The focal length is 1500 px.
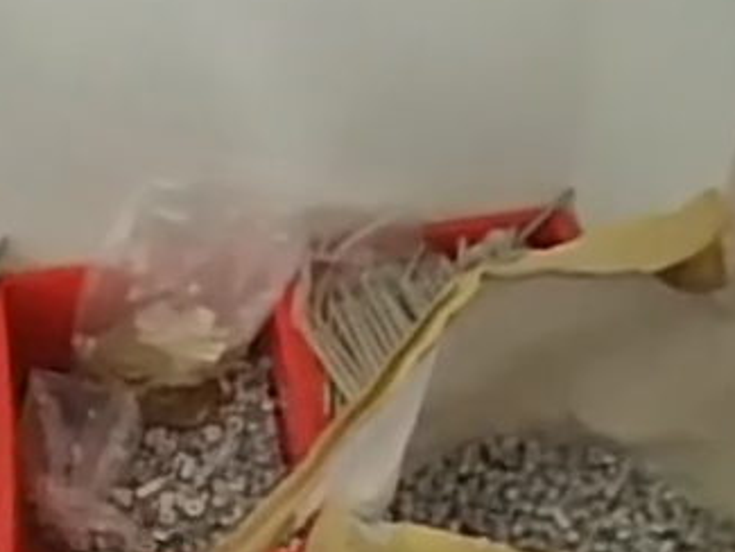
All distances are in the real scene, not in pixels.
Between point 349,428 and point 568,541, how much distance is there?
333mm

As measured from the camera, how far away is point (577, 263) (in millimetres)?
922

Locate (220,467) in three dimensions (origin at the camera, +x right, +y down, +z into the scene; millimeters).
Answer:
(-152, 198, 1533)

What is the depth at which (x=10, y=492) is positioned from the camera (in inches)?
55.87

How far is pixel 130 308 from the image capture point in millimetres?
1544

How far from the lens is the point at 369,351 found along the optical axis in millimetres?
1496

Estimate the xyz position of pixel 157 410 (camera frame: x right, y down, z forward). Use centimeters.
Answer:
(-22.3, 14.3, 157.2)

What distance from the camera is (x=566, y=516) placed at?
108.8 centimetres

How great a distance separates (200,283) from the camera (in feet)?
5.01

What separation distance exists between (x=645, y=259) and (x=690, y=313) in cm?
9.7

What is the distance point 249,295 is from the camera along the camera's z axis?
1.55 m

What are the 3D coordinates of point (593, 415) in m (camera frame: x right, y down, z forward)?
(0.160, 0.102, 1.106)

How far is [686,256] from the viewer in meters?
0.96

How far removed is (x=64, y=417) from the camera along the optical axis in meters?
1.58
